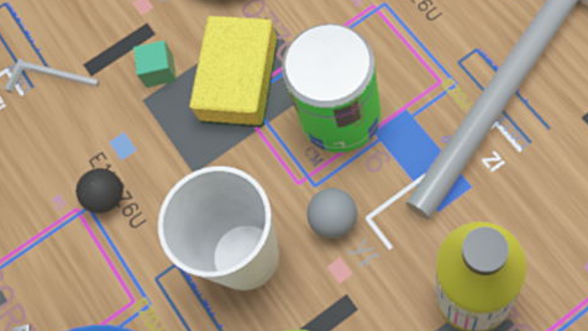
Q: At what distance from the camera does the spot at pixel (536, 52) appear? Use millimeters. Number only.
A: 730
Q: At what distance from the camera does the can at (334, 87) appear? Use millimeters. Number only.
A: 650
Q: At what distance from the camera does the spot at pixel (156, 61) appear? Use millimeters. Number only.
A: 775
